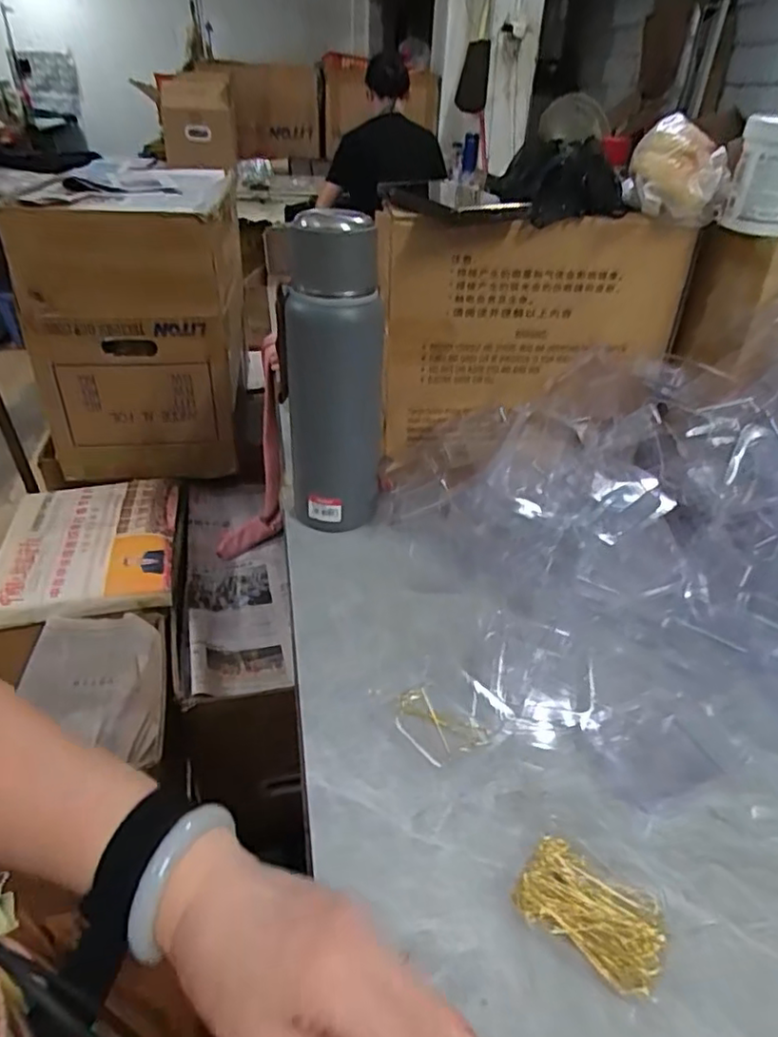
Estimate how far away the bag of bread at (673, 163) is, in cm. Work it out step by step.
Opposite edges: (677, 112), (678, 224)
Actual span ≈ 9.3 cm
Span in pixels = sqrt((678 - 677)^2 + (224 - 112)^2) = 112 px
Focal length ≈ 620 px
Depth = focal length * actual span / span in pixels = 620 * 9.3 / 112 = 51.5 cm
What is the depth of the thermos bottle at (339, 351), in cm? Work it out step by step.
Opposite edges: (330, 209), (330, 531)
Actual span ≈ 28.4 cm
Span in pixels = 531 - 209 = 322 px
Depth = focal length * actual span / span in pixels = 620 * 28.4 / 322 = 54.7 cm
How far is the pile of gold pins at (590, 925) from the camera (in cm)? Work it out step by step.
Opposite edges: (521, 870), (662, 965)
Actual span ≈ 8.7 cm
Span in pixels = sqrt((662 - 521)^2 + (965 - 870)^2) = 170 px
Depth = focal length * actual span / span in pixels = 620 * 8.7 / 170 = 31.7 cm
